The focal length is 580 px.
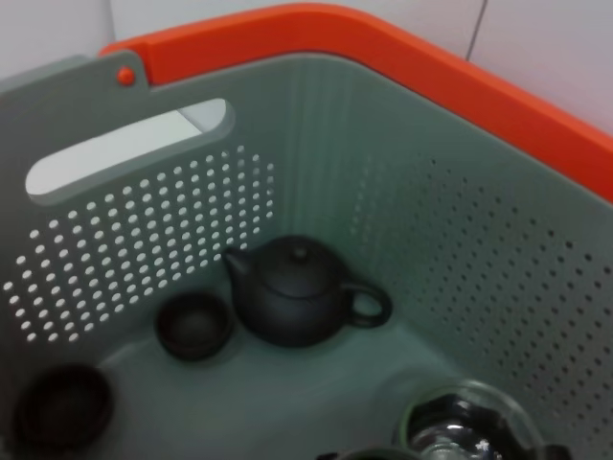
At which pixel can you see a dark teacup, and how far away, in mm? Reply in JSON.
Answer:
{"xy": [194, 327], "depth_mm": 375}

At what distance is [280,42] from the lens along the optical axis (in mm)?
313

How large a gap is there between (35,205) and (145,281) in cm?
9.5

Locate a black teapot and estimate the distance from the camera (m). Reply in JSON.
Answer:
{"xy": [292, 292], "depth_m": 0.359}

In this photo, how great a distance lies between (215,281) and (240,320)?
3.8 cm

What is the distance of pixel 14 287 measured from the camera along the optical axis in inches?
11.51

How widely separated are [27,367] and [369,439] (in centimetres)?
19.7

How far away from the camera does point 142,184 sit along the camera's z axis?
319 mm

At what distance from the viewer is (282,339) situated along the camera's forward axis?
364 mm

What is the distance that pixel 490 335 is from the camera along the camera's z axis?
34.1cm

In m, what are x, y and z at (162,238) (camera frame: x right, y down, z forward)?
(-0.090, 0.004, 0.348)

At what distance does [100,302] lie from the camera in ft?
1.117

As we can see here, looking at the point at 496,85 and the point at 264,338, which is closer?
the point at 496,85

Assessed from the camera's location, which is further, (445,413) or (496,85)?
(445,413)

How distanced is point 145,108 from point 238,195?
94mm

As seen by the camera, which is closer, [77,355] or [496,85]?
[496,85]

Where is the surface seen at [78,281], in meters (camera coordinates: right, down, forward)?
(-0.128, 0.027, 0.320)

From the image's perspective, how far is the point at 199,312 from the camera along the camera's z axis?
0.381m

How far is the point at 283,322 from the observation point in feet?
1.176
